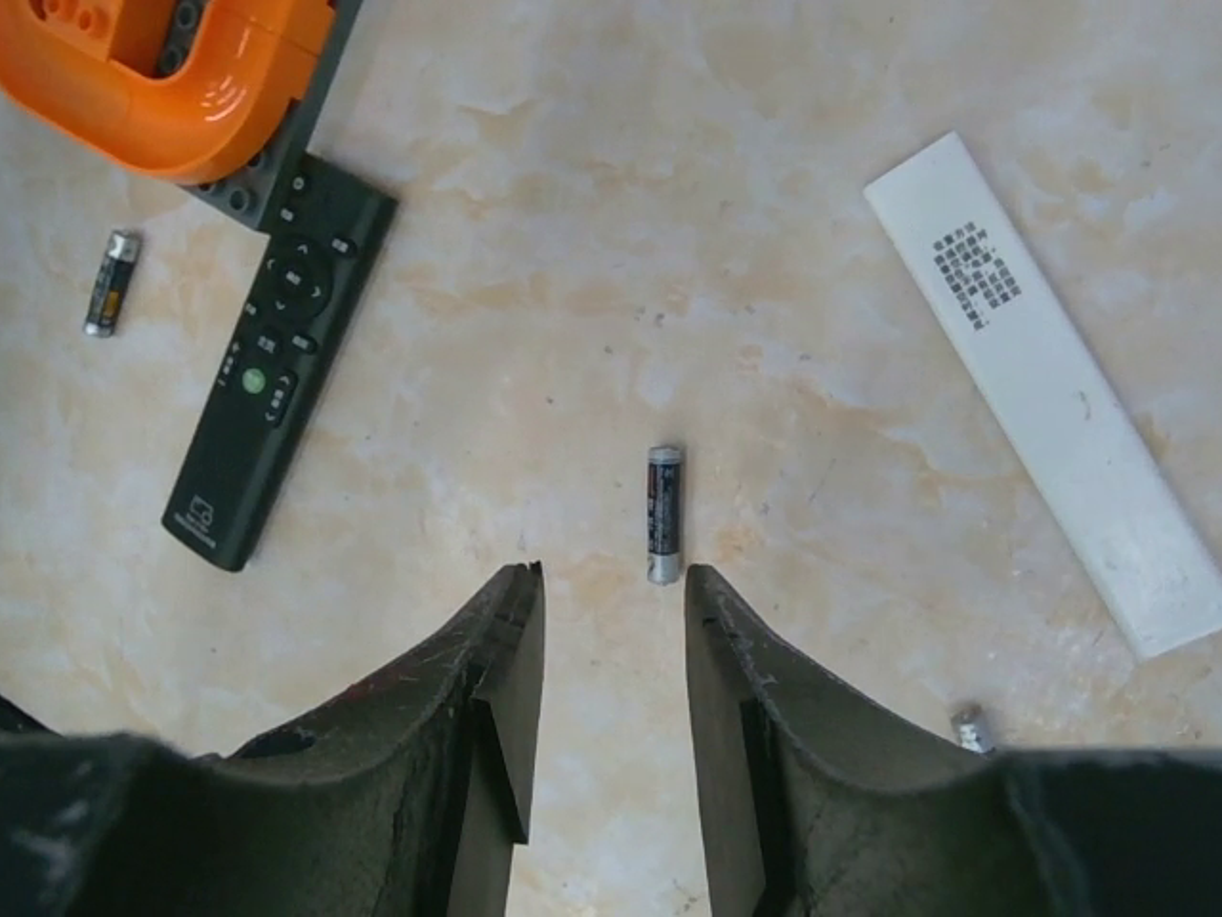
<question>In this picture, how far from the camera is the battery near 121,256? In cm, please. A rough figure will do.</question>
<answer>32 cm</answer>
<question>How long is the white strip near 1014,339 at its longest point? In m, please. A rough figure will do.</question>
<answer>0.15 m</answer>
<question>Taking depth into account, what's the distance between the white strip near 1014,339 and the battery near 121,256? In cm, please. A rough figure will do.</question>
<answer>32 cm</answer>
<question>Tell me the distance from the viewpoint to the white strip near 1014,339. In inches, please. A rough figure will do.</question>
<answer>9 in</answer>
